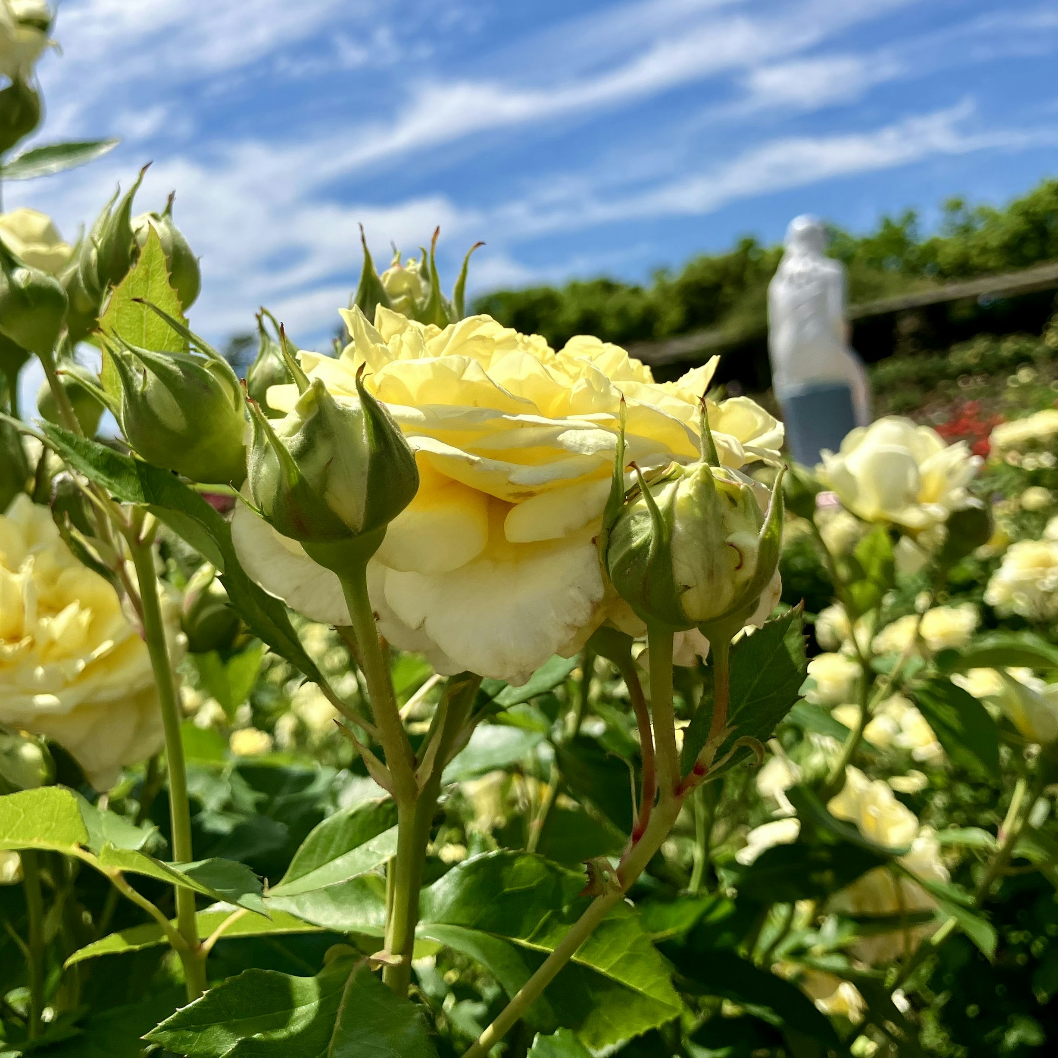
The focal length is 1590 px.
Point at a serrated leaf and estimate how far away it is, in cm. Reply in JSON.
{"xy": [42, 833], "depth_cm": 29.3}
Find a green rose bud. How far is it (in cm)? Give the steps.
Location: (692, 544)
Opposite edges: (603, 519), (776, 567)
Size in pixels = √((776 − 603)² + (567 − 519)²) = 180 px
Physical size ≈ 2.9 cm
Depth = focal length × physical size ÷ size in pixels = 1590 × 2.9 ÷ 180 = 25.6 cm
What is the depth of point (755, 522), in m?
0.26
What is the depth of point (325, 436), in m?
0.26
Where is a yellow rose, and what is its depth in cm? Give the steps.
Location: (498, 486)
Opposite edges: (270, 590), (747, 401)
Size in pixels = √((747 − 270)² + (590 − 401)²) = 513 px
Physical size ≈ 8.7 cm
Depth = focal length × physical size ÷ size in pixels = 1590 × 8.7 ÷ 513 = 27.0 cm
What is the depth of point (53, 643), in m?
0.38
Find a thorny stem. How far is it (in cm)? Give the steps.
Location: (172, 749)
Opposite edges: (139, 534), (199, 994)
Size in pixels = √((199 − 139)² + (994 − 534)²) = 464 px
Physical size ≈ 10.3 cm
Depth = focal length × physical size ÷ size in pixels = 1590 × 10.3 ÷ 464 = 35.3 cm
